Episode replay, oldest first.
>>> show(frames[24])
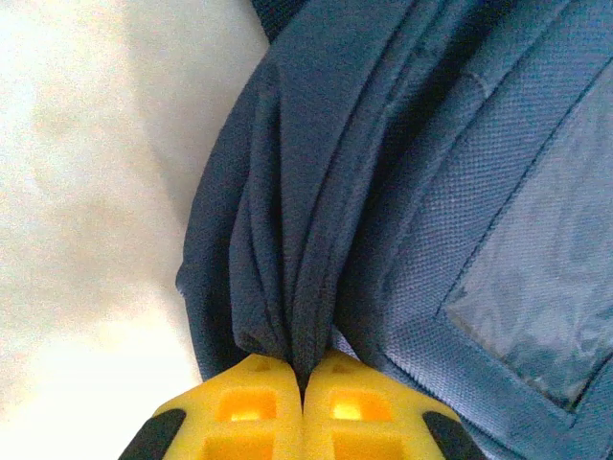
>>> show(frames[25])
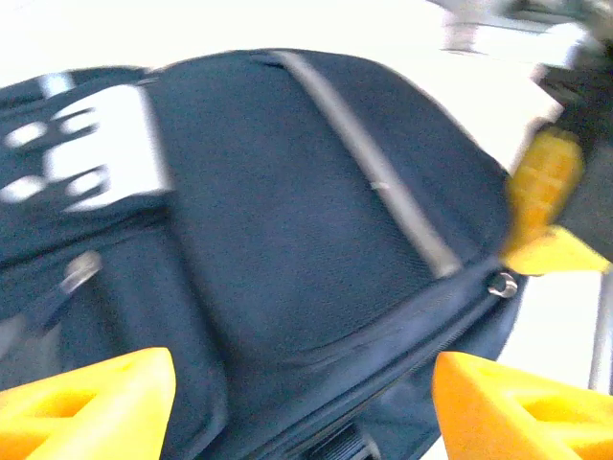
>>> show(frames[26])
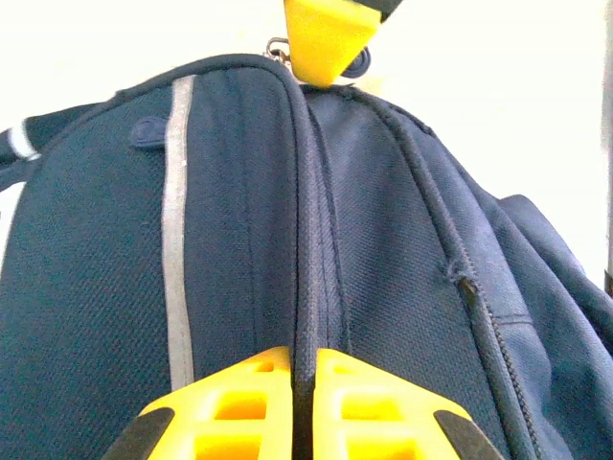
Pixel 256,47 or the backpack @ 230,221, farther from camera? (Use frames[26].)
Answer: pixel 256,47
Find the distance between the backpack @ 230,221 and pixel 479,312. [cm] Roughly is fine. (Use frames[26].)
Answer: roughly 8 centimeters
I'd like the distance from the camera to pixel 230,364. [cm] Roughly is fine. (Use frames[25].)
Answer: roughly 17 centimeters
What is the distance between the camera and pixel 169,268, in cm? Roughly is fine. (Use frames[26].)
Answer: roughly 12 centimeters
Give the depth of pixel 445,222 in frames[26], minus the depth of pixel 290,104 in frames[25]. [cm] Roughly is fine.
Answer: -14 centimeters
